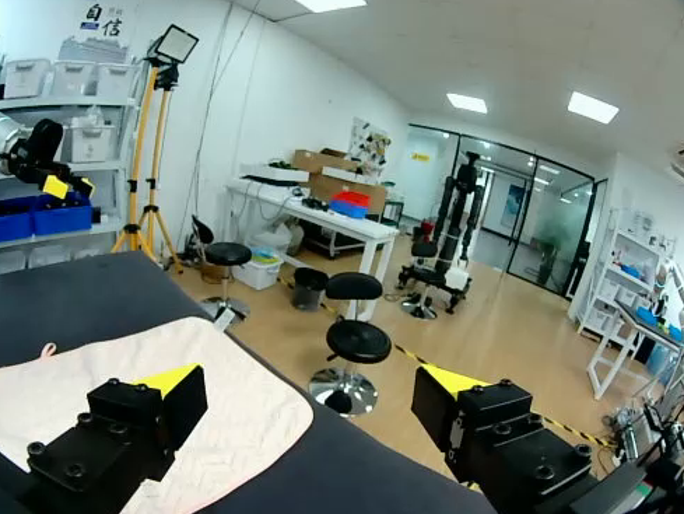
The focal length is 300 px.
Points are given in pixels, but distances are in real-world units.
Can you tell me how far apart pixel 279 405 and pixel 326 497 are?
6.59 inches

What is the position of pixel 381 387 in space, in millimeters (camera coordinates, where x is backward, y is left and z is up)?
(-1498, -227, -708)

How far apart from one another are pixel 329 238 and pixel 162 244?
1.709 meters

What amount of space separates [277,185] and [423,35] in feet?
6.141

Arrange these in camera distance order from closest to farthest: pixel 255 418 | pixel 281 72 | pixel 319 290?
pixel 255 418
pixel 319 290
pixel 281 72

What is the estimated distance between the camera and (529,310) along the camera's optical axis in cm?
306.1

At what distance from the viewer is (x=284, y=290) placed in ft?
7.460

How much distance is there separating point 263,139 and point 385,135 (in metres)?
2.108

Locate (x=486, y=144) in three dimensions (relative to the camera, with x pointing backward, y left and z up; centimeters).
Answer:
(-380.7, -217.5, 167.1)

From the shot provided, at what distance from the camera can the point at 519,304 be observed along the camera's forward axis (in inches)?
125.49

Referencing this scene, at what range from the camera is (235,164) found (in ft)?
7.925

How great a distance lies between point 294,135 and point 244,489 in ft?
9.834

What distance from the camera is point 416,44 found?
2.093 metres

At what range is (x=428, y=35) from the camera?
1.872 metres

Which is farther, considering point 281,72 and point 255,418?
point 281,72

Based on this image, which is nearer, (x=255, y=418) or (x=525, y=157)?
(x=255, y=418)

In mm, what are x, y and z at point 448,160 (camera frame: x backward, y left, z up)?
(-4151, -1646, 1477)

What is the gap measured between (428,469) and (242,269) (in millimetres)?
2060

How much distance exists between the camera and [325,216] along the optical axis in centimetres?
195.2

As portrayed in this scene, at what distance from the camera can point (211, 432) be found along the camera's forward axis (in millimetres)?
315

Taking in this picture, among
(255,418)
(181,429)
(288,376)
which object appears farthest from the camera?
(288,376)

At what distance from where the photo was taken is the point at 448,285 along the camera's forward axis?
2523 mm

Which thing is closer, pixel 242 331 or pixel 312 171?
pixel 242 331
